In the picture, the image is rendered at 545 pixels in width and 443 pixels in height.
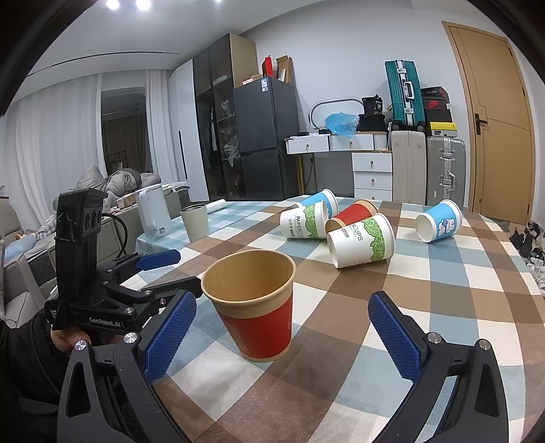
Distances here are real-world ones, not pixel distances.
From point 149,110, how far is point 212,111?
1.24m

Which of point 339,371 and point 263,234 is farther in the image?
point 263,234

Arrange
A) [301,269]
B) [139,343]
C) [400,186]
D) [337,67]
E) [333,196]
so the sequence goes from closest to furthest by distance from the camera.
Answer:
1. [139,343]
2. [301,269]
3. [333,196]
4. [400,186]
5. [337,67]

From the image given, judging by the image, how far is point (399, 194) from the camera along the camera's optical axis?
1.55m

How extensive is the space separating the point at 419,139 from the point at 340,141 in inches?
27.17

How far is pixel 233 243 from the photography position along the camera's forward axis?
0.43 metres

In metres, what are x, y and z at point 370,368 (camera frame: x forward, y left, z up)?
(0.138, -0.074, -0.113)

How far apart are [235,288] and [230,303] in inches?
2.35

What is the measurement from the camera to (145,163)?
3.58 m

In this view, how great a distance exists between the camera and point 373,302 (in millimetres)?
100

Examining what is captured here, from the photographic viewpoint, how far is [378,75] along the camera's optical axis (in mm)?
1501

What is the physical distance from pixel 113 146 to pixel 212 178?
9.004ft

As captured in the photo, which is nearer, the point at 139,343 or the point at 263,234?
the point at 139,343

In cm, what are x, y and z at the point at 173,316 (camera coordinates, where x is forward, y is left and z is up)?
(8.3, 5.0, -3.8)

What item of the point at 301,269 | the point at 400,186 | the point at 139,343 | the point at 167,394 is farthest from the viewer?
the point at 400,186

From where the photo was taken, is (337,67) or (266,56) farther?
(266,56)

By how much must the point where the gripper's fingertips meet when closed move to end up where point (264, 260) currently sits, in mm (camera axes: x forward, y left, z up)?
(54, 16, 14)

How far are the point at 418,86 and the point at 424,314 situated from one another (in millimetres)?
1894

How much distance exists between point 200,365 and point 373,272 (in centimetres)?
24.1

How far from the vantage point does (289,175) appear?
7.038 feet

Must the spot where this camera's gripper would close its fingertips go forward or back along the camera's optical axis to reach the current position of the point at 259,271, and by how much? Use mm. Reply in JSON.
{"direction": "forward", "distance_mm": 57}

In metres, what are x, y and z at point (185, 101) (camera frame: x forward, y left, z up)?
(2.386, 1.430, 1.979)

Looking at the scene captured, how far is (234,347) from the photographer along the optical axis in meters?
0.18

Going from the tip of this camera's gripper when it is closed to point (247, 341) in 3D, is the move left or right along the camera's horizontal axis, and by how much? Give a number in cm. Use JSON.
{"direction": "left", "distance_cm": 2.7}

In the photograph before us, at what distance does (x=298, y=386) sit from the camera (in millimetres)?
135

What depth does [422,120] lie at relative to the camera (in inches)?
48.83

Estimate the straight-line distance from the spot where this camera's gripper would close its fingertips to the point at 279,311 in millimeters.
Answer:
20
